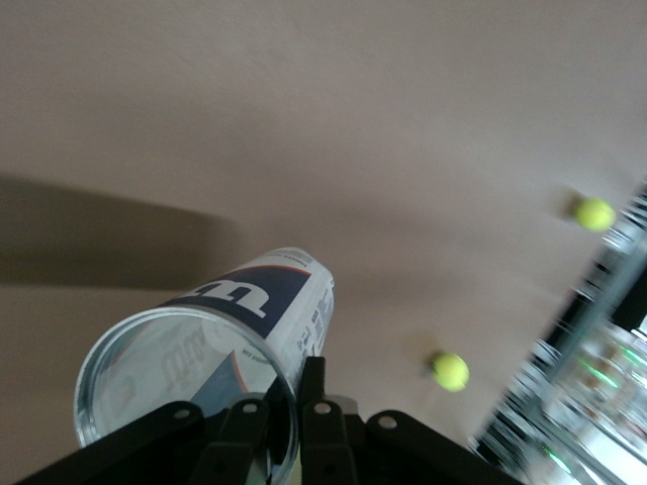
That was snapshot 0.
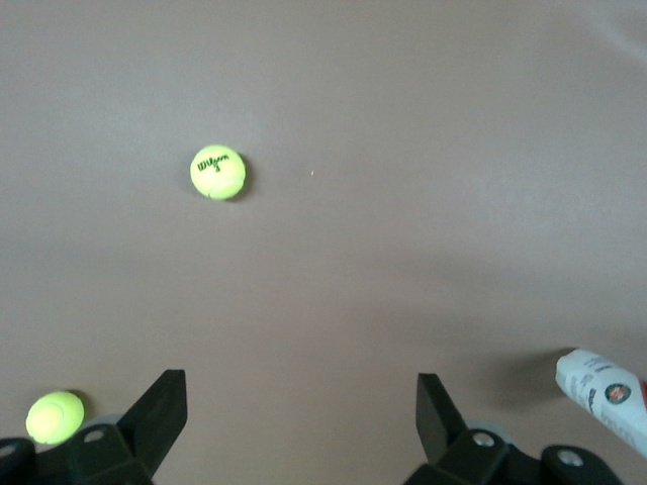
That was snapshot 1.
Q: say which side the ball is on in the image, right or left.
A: left
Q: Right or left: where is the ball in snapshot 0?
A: right
